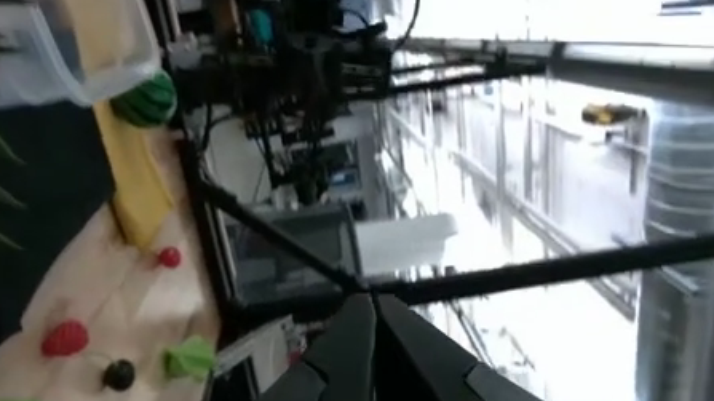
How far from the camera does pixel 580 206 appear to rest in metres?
4.29

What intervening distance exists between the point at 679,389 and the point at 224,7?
131.17 inches

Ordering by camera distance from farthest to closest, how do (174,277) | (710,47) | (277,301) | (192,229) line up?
(710,47), (277,301), (192,229), (174,277)

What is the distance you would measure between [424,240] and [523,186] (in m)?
1.12

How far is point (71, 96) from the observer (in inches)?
8.93

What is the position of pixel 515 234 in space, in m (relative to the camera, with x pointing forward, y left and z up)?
(4.911, -1.472, -0.320)

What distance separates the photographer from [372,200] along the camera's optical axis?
191.18 inches

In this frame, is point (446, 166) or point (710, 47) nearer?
point (710, 47)

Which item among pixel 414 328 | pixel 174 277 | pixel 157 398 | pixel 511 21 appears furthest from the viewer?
pixel 511 21

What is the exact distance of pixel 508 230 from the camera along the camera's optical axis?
492.7cm

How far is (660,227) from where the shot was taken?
3.10 m

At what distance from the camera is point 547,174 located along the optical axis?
4717mm

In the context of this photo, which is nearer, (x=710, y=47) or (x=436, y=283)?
(x=436, y=283)

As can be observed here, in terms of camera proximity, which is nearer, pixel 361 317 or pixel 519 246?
pixel 361 317

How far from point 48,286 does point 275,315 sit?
0.51 m

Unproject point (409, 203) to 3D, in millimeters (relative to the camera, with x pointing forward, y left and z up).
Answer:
(4992, -495, -36)

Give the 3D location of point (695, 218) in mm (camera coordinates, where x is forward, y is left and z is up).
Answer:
(2915, -1859, -100)

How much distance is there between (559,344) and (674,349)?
126.2 centimetres

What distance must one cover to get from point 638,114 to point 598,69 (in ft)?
3.95

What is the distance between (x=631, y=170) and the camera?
12.399ft

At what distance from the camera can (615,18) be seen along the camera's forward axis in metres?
3.15

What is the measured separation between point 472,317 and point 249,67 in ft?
15.52

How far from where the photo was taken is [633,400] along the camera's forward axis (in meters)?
3.64
